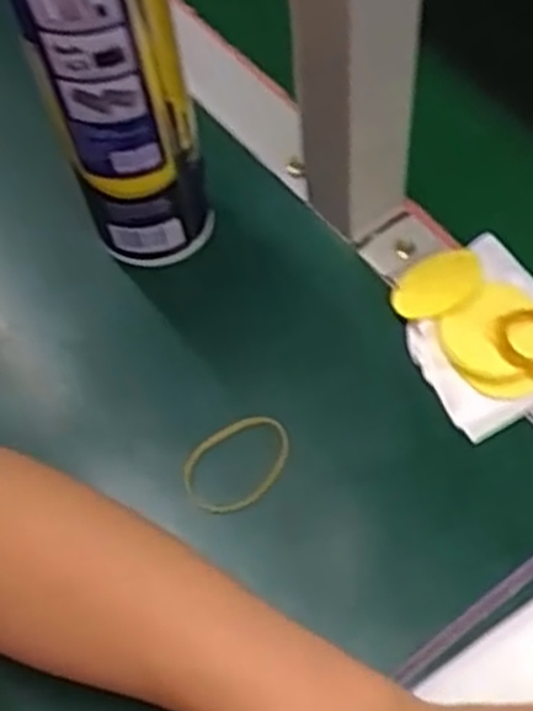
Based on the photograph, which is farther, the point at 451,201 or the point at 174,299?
the point at 451,201

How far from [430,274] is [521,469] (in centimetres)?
12.1

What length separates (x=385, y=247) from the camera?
51.5 centimetres

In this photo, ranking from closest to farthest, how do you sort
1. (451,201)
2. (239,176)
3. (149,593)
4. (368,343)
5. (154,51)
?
(149,593) → (154,51) → (368,343) → (239,176) → (451,201)

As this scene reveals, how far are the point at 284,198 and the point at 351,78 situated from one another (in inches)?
3.40

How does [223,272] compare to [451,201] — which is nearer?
[223,272]

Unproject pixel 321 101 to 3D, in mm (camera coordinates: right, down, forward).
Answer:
(30, -129, 494)

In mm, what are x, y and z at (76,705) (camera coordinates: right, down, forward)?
(-82, 151, 379)

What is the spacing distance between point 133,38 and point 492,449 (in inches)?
9.65

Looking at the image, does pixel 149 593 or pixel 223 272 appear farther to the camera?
pixel 223 272

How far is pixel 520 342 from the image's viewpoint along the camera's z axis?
0.451m

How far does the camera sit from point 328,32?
0.455m

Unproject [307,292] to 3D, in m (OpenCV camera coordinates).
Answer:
(0.024, -0.034, 0.514)

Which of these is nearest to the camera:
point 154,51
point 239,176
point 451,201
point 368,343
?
point 154,51

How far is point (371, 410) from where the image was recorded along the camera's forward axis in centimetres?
45.8

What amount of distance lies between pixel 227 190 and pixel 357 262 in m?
0.089

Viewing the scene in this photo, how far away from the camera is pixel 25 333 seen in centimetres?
52.6

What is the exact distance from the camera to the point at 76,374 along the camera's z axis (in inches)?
19.91

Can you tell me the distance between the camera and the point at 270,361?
49.7 cm

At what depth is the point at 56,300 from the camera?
1.783ft

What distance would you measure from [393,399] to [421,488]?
0.052 meters

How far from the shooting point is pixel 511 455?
1.436 ft

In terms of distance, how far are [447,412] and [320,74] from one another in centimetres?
18.1
